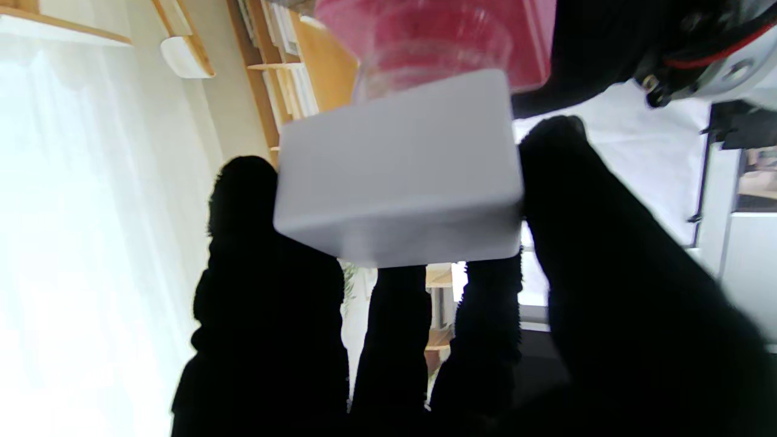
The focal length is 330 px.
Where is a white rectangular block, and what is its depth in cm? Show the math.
Position in the image: (400, 181)
Opposite edges: (279, 182), (518, 162)
Size in the image = √((518 - 279)² + (182 - 162)²) = 240 px
Real size ≈ 5.8 cm
Depth = focal length × real size / size in the image = 330 × 5.8 / 240 = 8.0 cm
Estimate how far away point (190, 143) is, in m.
0.357
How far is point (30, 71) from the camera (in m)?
0.267
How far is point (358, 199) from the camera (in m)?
0.078
